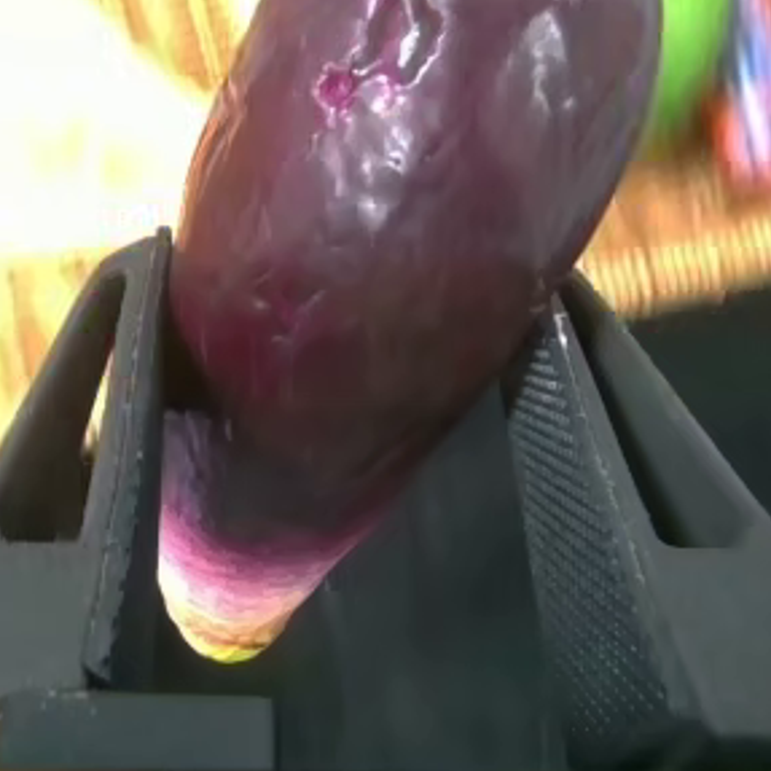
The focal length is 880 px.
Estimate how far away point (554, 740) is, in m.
0.27
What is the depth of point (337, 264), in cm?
8.9
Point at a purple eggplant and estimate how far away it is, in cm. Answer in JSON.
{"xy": [393, 194], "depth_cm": 8.5}
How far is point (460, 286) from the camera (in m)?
0.09
